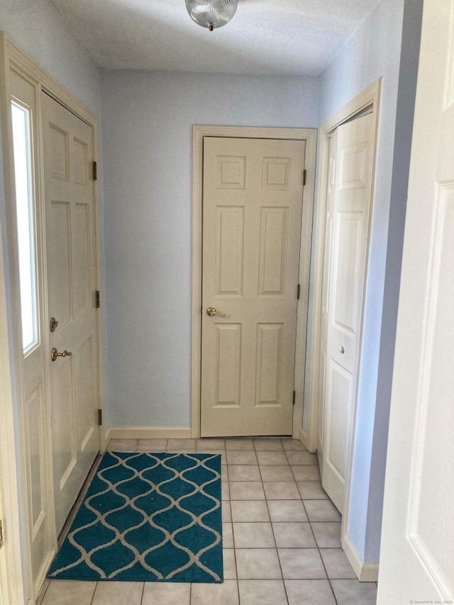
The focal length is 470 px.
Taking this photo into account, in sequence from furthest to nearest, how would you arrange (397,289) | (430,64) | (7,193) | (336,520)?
(336,520), (397,289), (7,193), (430,64)

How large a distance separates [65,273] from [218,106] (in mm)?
1537

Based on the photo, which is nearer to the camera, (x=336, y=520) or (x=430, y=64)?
(x=430, y=64)

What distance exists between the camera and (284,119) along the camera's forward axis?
3.13m

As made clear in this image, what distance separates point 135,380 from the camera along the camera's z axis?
3352 millimetres

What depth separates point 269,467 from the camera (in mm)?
3080

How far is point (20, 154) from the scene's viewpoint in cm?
183

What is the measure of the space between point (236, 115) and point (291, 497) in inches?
94.6

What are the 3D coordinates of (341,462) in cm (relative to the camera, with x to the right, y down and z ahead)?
(62, 86, 254)

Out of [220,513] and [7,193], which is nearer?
[7,193]

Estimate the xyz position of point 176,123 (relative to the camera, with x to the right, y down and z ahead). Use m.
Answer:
(-0.33, -1.17, 3.09)

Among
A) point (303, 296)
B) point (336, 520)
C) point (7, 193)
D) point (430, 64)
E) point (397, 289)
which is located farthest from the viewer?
point (303, 296)

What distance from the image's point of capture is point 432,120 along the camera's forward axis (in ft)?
2.47

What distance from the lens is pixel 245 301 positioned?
130 inches

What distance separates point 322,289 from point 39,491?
198 cm

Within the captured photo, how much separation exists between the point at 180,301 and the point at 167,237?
1.46 ft

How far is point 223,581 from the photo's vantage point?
2.08 meters

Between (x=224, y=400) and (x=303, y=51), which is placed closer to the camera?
(x=303, y=51)

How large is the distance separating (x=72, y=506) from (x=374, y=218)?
2.13 meters

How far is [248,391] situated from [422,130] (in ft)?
9.15

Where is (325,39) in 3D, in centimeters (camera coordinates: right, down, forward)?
(51, -137, 246)

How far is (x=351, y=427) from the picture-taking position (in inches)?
90.7

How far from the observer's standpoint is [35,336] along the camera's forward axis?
1.99 metres
